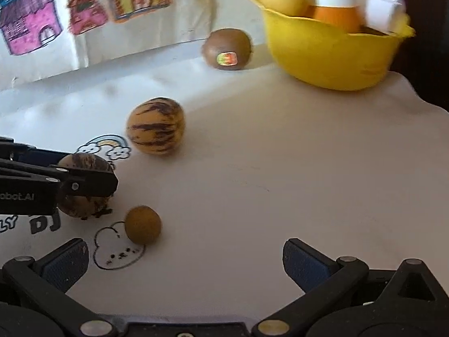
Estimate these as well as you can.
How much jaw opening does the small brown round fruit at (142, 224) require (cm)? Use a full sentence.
A gripper closing on the small brown round fruit at (142, 224) needs an opening of about 2.6 centimeters.
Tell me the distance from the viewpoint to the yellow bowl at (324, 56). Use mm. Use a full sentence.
The z-distance from the camera to the yellow bowl at (324, 56) is 286 millimeters.
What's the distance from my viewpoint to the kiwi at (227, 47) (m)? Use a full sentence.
Measured from the camera, the kiwi at (227, 47) is 0.357 meters away.
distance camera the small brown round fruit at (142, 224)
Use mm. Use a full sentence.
Looking through the camera, the small brown round fruit at (142, 224) is about 204 millimeters away.
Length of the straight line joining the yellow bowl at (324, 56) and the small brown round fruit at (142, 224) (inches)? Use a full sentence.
From the yellow bowl at (324, 56) to the small brown round fruit at (142, 224) it is 10.0 inches.
